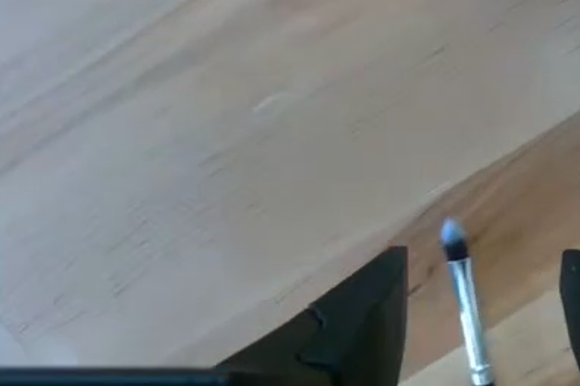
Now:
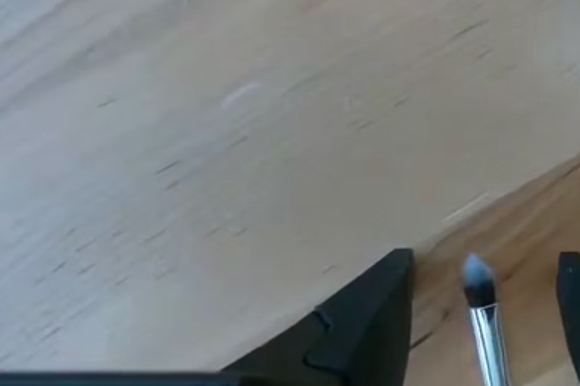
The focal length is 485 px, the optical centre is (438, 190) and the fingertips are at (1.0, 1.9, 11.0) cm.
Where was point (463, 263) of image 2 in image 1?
[442, 228]
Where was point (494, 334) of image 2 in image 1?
[468, 284]
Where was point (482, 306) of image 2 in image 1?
[457, 260]
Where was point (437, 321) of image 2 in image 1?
[424, 275]
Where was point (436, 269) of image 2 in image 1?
[421, 234]
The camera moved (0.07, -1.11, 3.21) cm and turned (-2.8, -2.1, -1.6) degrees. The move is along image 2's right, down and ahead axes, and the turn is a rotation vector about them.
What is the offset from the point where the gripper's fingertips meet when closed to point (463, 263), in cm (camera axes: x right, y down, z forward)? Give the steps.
Same point in image 1: (442, 228)
Lens distortion: small
Without the rotation = (442, 228) rotated by (2.8, 2.1, 1.6) degrees = (459, 205)
Disparity in y = 205 - 263 = -58 px
Pixels from centre = 205 - 190 = 15 px
Depth = (focal length * move down - pixels from centre * move ahead) / disparity = (485 * (-1.11) - 15 * 3.21) / (-58) = (-538.35 - 48.15) / (-58) = -586.5 / (-58) = 10.1 cm
Right of the camera = (x - centre x) * depth / focal length = (463 - 438) * 10.1 / 485 = 0.5 cm
Down from the camera = (y - centre y) * depth / focal length = (263 - 190) * 10.1 / 485 = 1.5 cm
Offset = (right, down, depth) - fingertips = (0.5, 1.5, 10.1) - (1.0, 1.9, 11.0) = (-0.5, -0.4, -0.9) cm
Is that point where the fingertips would close? yes
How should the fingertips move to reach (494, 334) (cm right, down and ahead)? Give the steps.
Same point in image 1: (468, 284)
Lens distortion: small
Without the rotation = (468, 284) rotated by (2.8, 2.1, 1.6) degrees = (483, 261)
Disparity in y = 261 - 334 = -73 px
Pixels from centre = 261 - 190 = 71 px
Depth = (focal length * move down - pixels from centre * move ahead) / disparity = (485 * (-1.11) - 71 * 3.21) / (-73) = (-538.35 - 227.91) / (-73) = -766.26 / (-73) = 10.5 cm
Right of the camera = (x - centre x) * depth / focal length = (494 - 438) * 10.5 / 485 = 1.2 cm
Down from the camera = (y - centre y) * depth / focal length = (334 - 190) * 10.5 / 485 = 3.1 cm
Offset = (right, down, depth) - fingertips = (1.2, 3.1, 10.5) - (1.0, 1.9, 11.0) = (0.2, 1.2, -0.5) cm
Is that point where the fingertips would close? maybe
